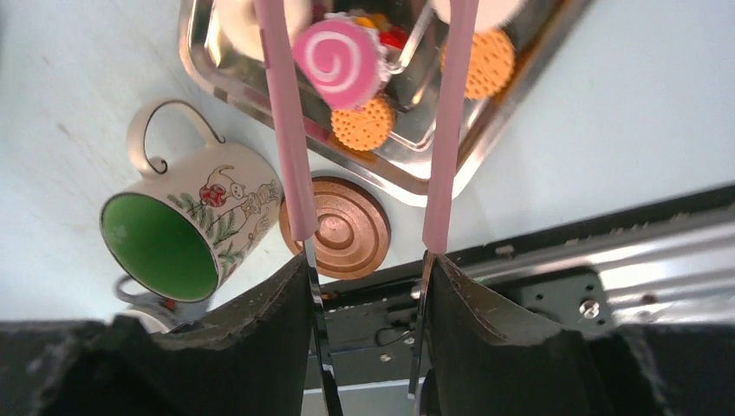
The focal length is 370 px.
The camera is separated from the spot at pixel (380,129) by 11.4 inches.
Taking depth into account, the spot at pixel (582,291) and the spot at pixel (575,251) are 1.4 inches apart.
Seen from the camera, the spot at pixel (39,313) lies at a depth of 23.9 inches.
